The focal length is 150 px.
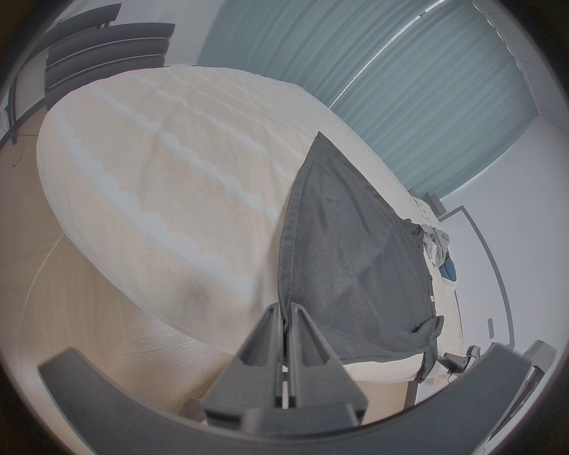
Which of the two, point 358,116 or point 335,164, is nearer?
point 335,164

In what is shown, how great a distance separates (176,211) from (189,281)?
5.4 centimetres

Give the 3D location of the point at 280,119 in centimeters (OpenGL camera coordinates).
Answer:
(-0.7, 23.8, -29.6)

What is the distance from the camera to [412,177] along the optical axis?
4.533ft

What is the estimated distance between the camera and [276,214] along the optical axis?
0.160 metres

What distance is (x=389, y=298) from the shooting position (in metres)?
0.195

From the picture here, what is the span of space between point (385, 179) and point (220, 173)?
78.0cm

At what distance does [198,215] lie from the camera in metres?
0.113

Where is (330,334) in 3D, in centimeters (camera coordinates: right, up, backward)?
(4.2, -9.6, -11.8)

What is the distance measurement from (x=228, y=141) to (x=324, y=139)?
280 mm

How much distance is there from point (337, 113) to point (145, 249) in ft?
5.526

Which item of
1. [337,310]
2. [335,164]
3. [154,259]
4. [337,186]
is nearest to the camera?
[154,259]

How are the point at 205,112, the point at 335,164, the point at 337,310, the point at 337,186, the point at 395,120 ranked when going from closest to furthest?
the point at 337,310
the point at 205,112
the point at 337,186
the point at 335,164
the point at 395,120

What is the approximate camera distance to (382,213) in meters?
0.323

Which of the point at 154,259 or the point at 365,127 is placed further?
the point at 365,127

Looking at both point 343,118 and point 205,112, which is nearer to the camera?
point 205,112

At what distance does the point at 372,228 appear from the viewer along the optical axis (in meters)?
0.253

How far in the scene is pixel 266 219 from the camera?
15.1 centimetres

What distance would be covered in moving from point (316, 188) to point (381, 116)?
62.43 inches

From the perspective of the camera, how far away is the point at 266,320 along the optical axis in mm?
70

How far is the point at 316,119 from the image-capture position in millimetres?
488

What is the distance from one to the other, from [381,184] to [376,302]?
0.517 m

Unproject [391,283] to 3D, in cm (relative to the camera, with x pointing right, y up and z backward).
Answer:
(18.1, -9.4, -21.7)
